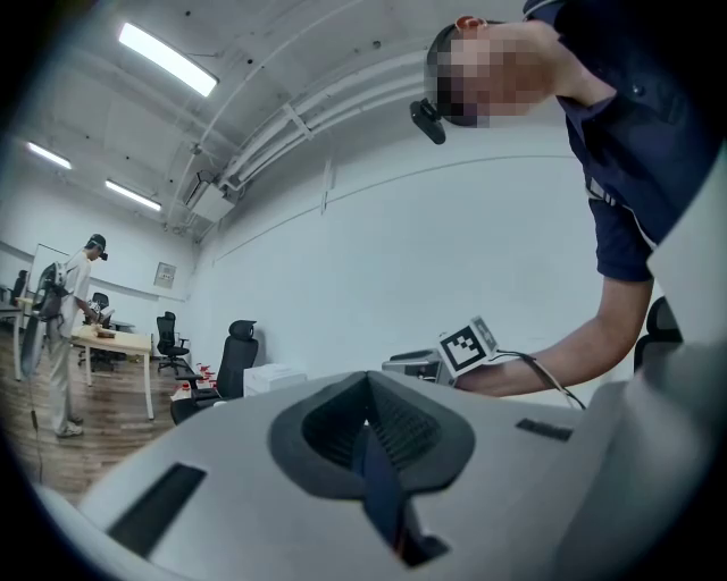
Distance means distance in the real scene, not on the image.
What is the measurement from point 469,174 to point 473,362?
3.749 ft

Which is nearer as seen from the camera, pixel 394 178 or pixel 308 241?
pixel 394 178

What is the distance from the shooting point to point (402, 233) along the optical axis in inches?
37.67

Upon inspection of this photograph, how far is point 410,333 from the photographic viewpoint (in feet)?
2.670

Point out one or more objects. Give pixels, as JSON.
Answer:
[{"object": "narrow dark blue strap", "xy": [374, 478]}]

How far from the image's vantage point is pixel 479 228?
0.764 meters

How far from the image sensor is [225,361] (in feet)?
3.822

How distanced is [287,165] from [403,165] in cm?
185.4

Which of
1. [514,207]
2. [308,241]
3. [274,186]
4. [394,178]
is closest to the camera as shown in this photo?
[514,207]

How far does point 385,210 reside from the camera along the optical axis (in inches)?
41.14

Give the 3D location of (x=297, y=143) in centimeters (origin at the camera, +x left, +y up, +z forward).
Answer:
(63.3, 136.0, 125.2)

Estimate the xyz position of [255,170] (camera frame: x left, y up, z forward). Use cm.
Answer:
(123.9, 133.4, 150.8)

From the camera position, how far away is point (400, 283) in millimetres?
896

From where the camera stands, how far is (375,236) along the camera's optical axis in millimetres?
1035

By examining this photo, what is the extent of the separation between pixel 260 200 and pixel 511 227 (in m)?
2.799

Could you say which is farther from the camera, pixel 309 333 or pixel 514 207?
pixel 309 333

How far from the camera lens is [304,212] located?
4.721 ft

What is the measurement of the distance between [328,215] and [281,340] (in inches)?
41.45
